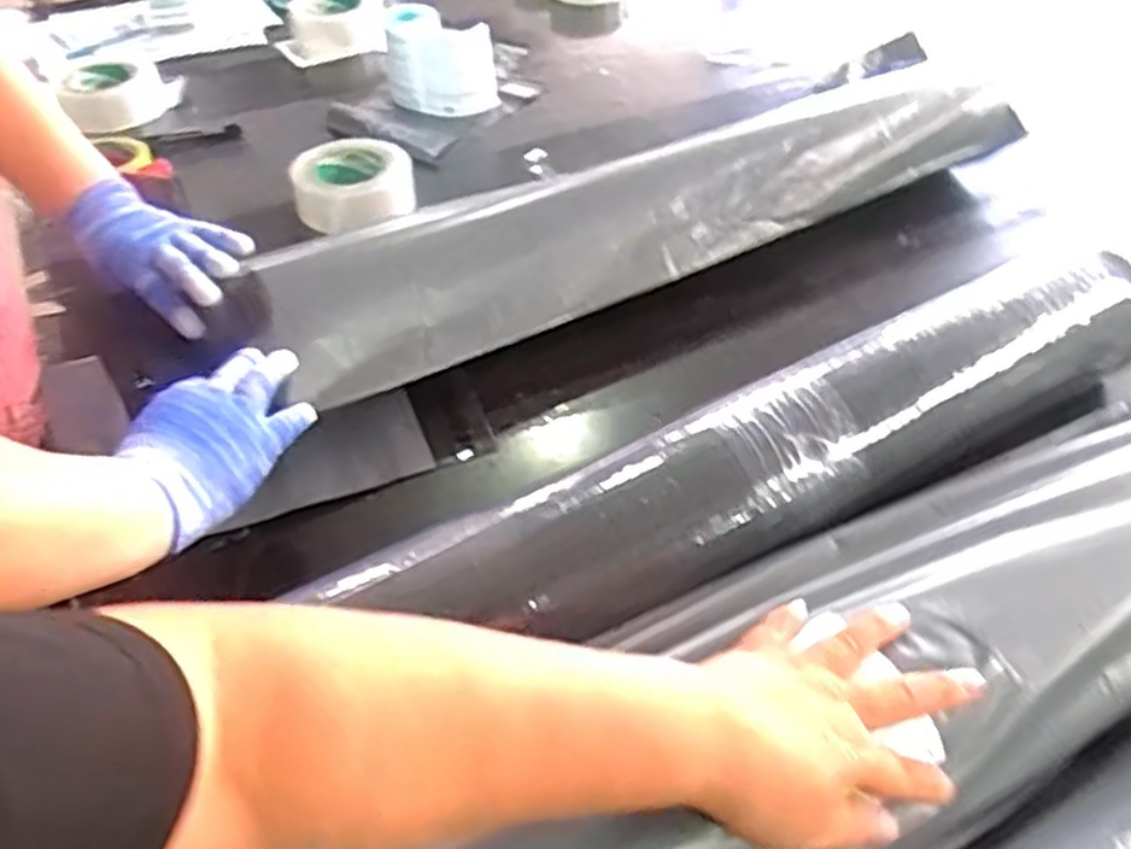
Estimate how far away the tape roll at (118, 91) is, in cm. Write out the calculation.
Opposite edges: (58, 101), (184, 80)
Actual size: about 16.3 cm
Size in the image = sqrt((184 - 58)^2 + (101 - 80)^2) = 128 px
Focal length: about 890 px
Distance from the camera = focal length * actual size / size in the image = 890 * 16.3 / 128 = 113.3 cm
